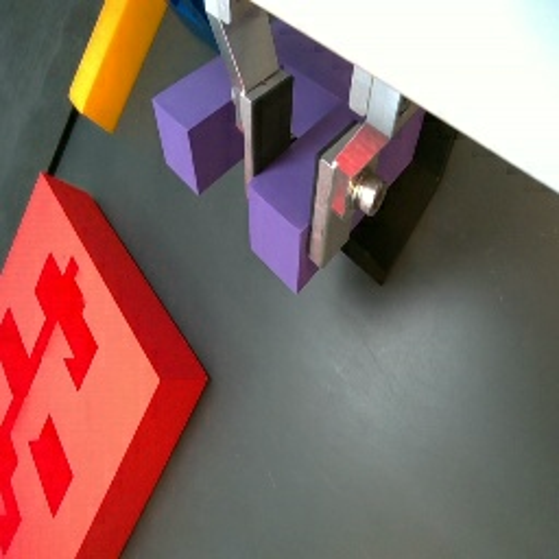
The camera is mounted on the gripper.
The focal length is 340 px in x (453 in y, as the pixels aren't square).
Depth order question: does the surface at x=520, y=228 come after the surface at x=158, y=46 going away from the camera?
no
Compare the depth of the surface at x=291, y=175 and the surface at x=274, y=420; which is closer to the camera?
The surface at x=291, y=175 is nearer the lens.
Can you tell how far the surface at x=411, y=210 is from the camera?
Maybe 20.3cm.
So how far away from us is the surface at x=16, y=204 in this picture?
Its depth is about 42.3cm.
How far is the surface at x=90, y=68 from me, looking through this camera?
Depth: 34.3cm.
